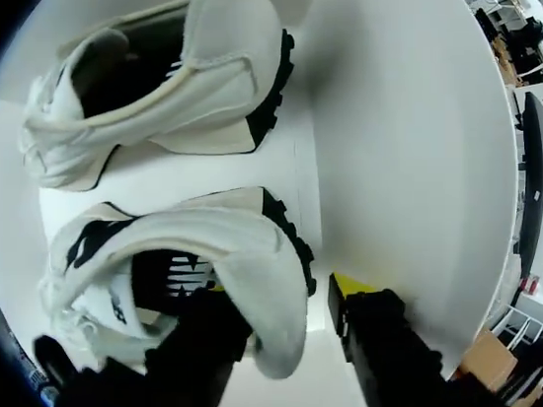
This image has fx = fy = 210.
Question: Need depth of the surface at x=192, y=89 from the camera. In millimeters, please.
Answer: 68

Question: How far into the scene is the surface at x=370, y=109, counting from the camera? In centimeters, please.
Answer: 7.9

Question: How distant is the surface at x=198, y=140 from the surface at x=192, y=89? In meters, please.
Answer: 0.072

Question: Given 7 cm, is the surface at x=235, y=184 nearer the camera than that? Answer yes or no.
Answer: No

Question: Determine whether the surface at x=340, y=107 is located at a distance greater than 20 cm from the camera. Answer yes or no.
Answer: No

